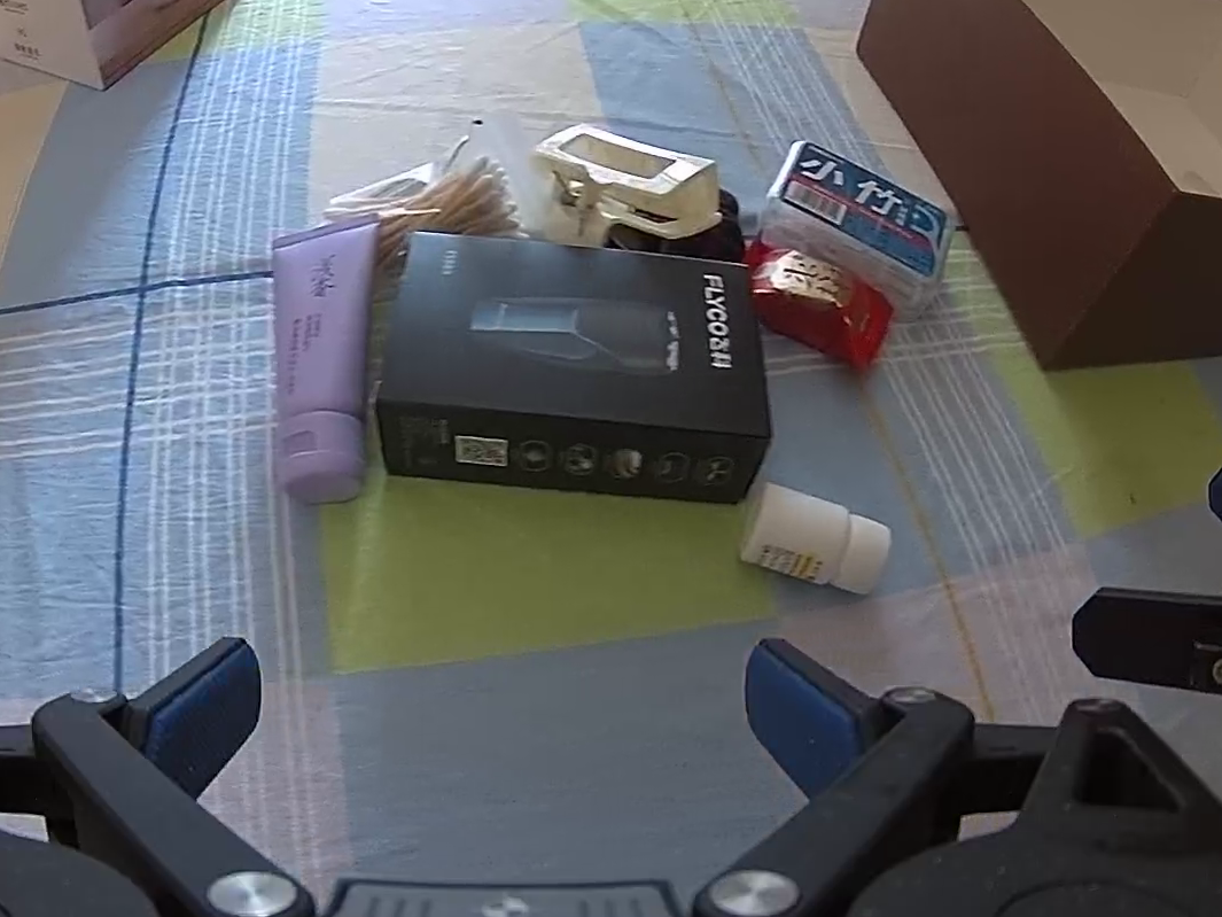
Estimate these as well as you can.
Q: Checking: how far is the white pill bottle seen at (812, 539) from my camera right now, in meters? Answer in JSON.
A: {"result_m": 0.265}
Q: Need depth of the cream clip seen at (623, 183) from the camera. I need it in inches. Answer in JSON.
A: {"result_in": 12.4}
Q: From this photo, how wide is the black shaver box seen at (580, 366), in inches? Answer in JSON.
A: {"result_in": 3.4}
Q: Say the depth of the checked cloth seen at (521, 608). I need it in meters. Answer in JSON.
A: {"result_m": 0.275}
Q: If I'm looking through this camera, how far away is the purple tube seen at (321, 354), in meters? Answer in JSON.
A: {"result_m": 0.287}
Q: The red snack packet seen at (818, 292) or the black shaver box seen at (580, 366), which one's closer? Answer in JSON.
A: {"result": "black shaver box"}
